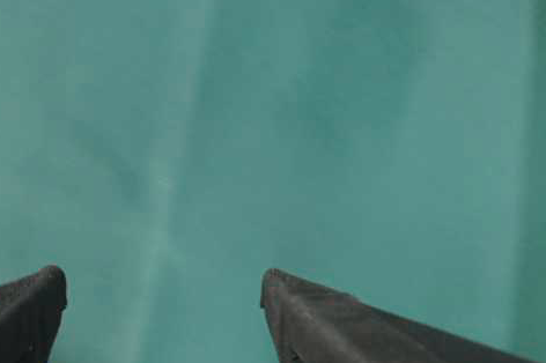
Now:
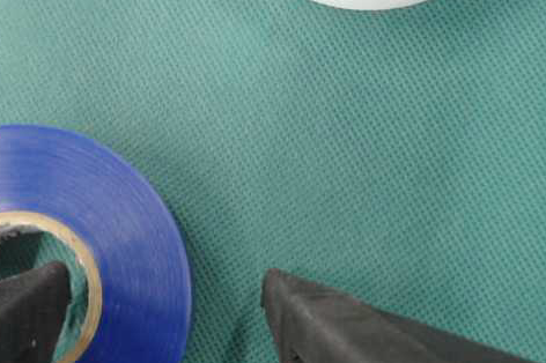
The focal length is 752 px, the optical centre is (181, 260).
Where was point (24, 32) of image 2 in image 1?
out of view
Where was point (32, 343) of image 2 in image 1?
on the gripper
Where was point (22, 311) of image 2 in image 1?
on the gripper
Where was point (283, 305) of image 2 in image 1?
on the gripper
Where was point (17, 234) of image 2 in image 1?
out of view
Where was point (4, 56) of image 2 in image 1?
out of view
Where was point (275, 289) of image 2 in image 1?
on the gripper
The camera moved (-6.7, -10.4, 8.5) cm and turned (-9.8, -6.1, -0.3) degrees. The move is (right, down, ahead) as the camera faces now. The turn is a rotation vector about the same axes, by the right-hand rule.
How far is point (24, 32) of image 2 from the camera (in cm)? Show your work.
Match in image 1: out of view, so can't triangulate
Depth by eye ≈ 17.8 cm
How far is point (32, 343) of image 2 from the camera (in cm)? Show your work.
Match in image 1: it moves with the camera, so can't triangulate
Depth by eye ≈ 13.5 cm
